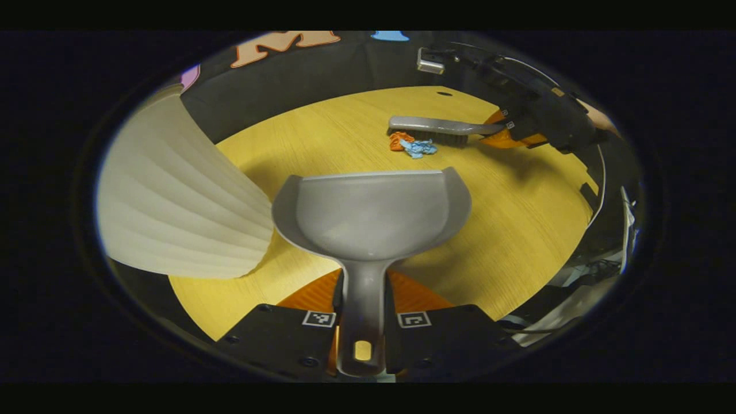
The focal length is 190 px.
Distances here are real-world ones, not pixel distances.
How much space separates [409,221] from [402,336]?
0.136 metres

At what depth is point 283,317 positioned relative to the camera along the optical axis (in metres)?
0.064

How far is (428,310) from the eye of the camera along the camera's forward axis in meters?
0.079

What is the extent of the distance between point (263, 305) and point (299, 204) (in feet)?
0.473

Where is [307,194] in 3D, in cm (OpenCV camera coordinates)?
(-7.1, -2.0, 20.6)

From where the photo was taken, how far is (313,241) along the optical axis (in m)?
0.174

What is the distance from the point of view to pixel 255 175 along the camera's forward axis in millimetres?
284

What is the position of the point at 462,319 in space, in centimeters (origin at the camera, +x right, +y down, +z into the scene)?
(4.4, 5.8, 6.0)

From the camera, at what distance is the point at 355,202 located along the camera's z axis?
7.79 inches

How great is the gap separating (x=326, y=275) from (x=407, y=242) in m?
0.084

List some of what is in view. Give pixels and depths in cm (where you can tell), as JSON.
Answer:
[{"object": "white ribbed bin", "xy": [177, 201]}, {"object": "dustpan", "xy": [371, 215], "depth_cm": 18.8}]

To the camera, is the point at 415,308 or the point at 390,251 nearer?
the point at 415,308

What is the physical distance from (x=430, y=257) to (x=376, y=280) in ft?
0.265

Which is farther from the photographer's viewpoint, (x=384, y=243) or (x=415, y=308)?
(x=384, y=243)

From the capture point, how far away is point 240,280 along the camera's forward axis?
0.548 ft

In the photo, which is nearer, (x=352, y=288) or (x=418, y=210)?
(x=352, y=288)

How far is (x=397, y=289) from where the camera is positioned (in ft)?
0.341

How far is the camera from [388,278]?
0.116 metres
